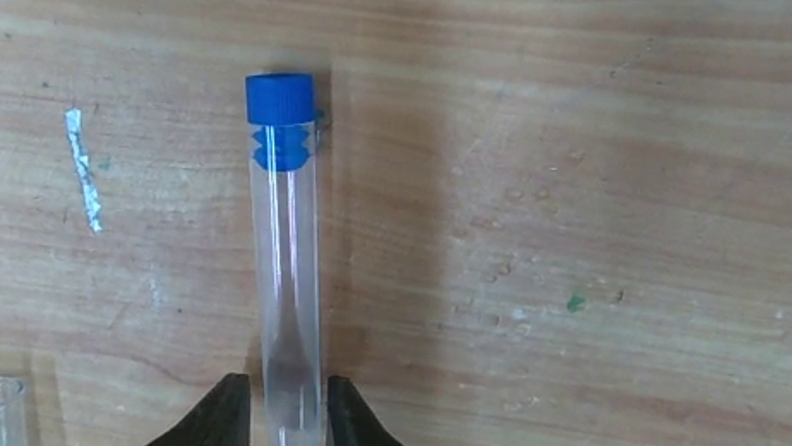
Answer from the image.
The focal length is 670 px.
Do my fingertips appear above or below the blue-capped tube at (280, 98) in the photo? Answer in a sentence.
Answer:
The fingertips appear below the blue-capped tube at (280, 98) in the photo.
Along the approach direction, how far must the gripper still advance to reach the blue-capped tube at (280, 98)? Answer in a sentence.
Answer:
The forward offset of the blue-capped tube from the gripper's fingertips along the gripper's axis is 2.7 cm.
